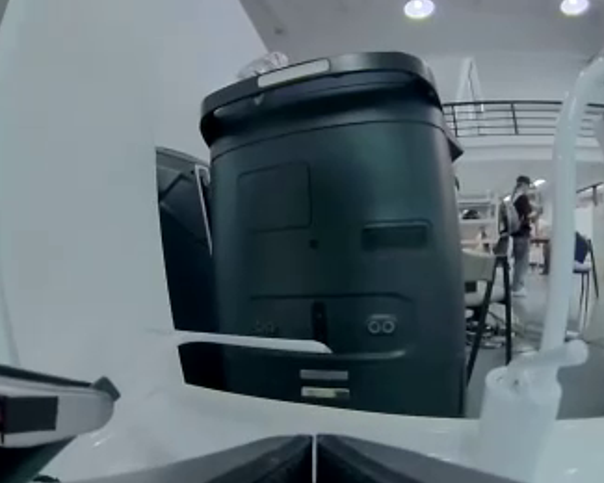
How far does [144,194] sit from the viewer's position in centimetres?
41.6

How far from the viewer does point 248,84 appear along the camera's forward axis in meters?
0.50

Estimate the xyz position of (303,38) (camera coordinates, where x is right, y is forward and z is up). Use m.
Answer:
(-0.004, 4.897, 3.854)

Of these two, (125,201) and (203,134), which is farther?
(203,134)

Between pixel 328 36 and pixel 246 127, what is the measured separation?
18.160 ft

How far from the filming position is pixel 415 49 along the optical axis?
4581mm

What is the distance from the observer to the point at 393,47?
465.8 cm

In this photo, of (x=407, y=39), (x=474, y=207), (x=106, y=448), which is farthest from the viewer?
(x=474, y=207)

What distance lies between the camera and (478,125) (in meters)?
4.72

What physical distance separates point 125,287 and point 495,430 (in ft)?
1.50

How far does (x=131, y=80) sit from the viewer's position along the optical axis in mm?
399

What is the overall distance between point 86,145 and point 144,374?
1.095ft

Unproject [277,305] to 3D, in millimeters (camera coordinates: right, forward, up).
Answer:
(-48, 535, -124)

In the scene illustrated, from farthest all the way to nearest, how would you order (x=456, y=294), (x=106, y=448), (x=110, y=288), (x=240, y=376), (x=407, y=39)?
(x=407, y=39) → (x=240, y=376) → (x=456, y=294) → (x=110, y=288) → (x=106, y=448)

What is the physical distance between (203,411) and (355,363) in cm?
28.6

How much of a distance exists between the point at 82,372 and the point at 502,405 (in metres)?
0.44

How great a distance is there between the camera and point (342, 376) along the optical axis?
0.49 meters

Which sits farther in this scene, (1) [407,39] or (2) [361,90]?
(1) [407,39]

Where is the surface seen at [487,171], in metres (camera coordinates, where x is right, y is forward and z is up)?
(3.535, 4.837, 1.462)

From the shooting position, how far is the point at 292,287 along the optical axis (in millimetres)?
524

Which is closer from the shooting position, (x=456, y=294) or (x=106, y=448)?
(x=106, y=448)

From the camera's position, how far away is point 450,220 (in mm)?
484

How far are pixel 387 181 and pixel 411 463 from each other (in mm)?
468
